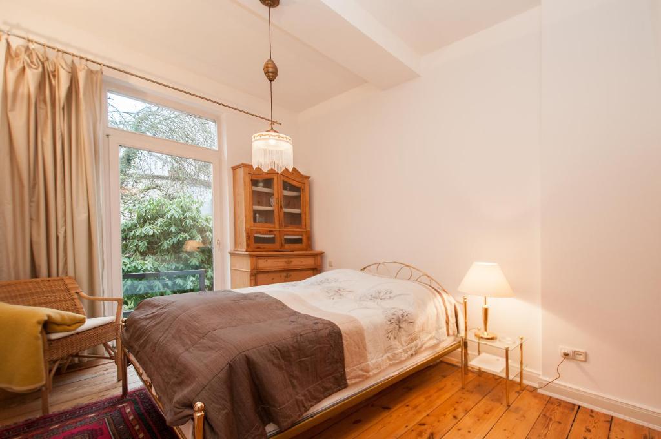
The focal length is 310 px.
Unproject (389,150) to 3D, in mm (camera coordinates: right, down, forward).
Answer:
(601, -699, 3141)

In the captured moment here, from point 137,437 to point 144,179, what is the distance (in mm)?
2264

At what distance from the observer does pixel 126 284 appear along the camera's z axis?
9.64ft

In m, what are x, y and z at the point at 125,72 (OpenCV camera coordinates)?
(-1.83, -1.31, 2.76)

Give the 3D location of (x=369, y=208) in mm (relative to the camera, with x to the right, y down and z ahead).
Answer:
(420, -115, 3320)

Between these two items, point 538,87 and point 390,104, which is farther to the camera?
point 390,104

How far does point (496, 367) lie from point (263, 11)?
9.51ft

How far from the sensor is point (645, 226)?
5.77 feet

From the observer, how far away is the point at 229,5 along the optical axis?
89.7 inches

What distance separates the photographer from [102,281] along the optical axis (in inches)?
107

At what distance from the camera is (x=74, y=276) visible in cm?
244

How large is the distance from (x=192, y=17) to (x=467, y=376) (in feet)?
11.4

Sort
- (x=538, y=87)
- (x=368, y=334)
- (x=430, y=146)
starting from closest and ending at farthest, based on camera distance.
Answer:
(x=368, y=334) → (x=538, y=87) → (x=430, y=146)

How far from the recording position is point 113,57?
107 inches

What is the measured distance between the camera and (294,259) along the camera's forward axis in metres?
3.48

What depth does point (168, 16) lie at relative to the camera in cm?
240

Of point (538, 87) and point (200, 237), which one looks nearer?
point (538, 87)

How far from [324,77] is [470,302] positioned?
2.62 metres

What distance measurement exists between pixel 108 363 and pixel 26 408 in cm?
65

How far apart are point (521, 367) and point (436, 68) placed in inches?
98.1

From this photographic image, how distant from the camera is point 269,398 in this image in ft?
3.98

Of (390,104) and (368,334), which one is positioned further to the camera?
(390,104)

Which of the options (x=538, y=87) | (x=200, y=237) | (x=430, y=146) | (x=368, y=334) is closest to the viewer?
(x=368, y=334)
